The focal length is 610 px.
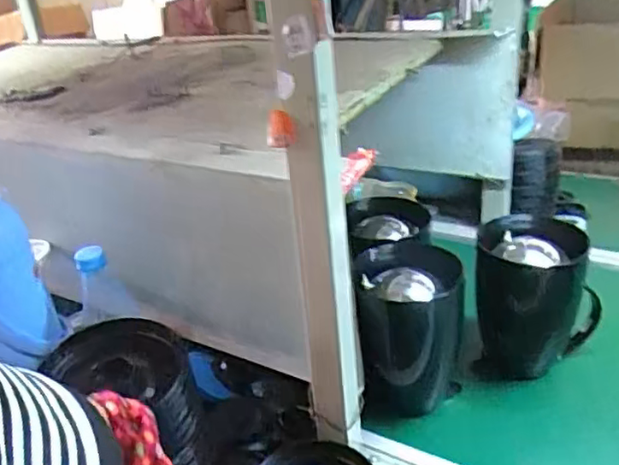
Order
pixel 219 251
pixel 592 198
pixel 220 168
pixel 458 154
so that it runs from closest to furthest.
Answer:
1. pixel 220 168
2. pixel 219 251
3. pixel 458 154
4. pixel 592 198

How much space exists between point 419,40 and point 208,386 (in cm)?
64.3

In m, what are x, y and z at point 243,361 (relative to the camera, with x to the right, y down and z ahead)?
(-0.084, 0.163, 0.778)

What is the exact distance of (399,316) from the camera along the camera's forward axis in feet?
2.25

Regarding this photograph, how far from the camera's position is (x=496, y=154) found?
110.5 centimetres

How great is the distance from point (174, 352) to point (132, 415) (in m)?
0.24

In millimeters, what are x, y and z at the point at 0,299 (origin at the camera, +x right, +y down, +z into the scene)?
(-326, 71, 647)

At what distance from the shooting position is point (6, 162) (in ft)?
2.81

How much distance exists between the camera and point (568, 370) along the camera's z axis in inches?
32.04

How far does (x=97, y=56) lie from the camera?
1.31 metres

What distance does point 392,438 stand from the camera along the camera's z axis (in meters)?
0.74

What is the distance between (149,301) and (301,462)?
33.6cm

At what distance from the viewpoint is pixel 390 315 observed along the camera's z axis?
69.0 cm

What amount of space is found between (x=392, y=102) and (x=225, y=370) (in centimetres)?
53.5

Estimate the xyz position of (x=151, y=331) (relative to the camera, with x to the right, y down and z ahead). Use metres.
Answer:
(-0.165, 0.103, 0.643)

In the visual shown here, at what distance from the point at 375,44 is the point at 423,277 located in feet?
1.67

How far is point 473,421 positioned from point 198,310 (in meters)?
0.38

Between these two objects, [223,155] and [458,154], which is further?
[458,154]

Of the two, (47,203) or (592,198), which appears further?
(592,198)

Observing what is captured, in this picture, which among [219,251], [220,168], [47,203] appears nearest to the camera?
[220,168]

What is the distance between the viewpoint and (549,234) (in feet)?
2.49

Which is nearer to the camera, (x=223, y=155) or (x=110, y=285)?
(x=223, y=155)

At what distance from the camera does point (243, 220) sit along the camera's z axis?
67.8cm
